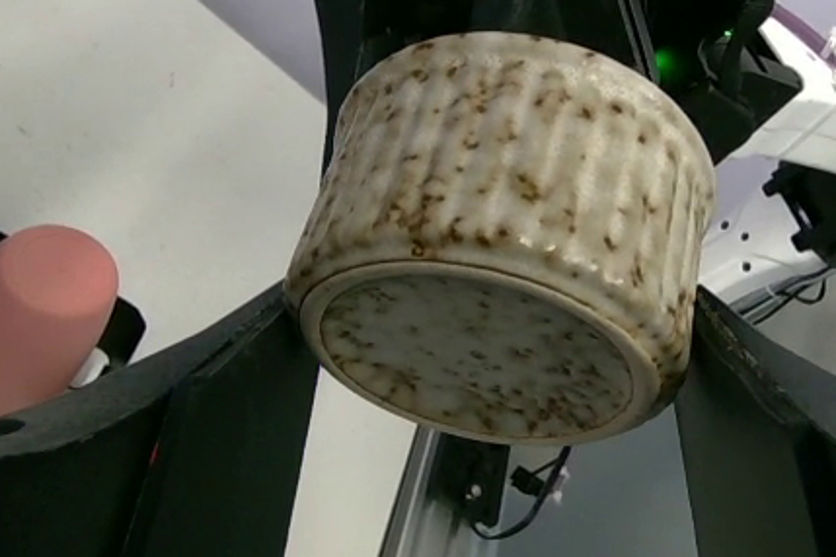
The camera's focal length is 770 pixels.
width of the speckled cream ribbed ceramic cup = 5.8cm
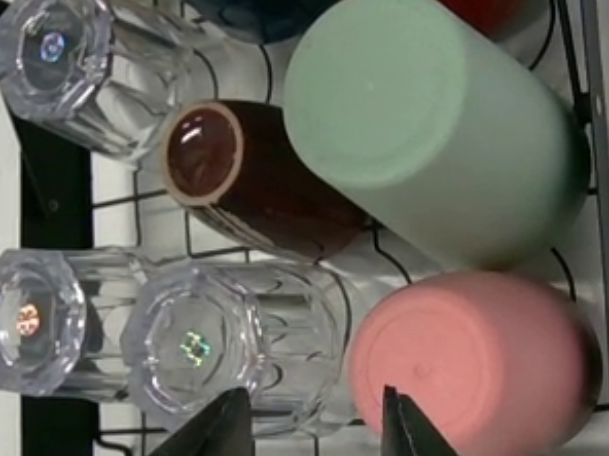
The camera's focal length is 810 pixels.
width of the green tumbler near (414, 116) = 6.2cm
